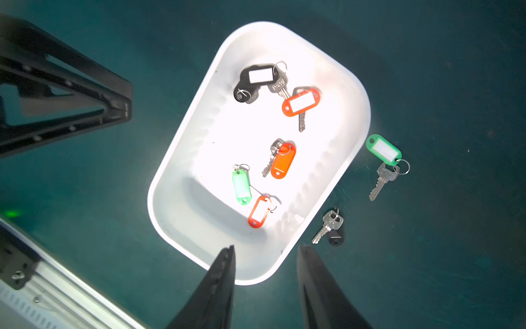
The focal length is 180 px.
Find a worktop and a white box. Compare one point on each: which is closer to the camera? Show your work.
Worktop: at (427, 255), depth ≈ 25.2 cm
White box: at (182, 159), depth ≈ 22.6 cm
Compare the depths: 22.6 < 25.2
Answer: white box
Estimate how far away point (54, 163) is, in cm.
28.9
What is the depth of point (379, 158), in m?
0.24
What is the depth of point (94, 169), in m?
0.28
